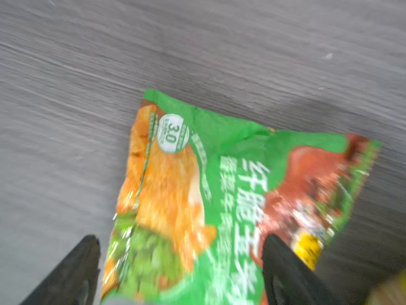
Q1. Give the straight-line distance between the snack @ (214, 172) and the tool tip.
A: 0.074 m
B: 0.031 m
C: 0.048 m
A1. C

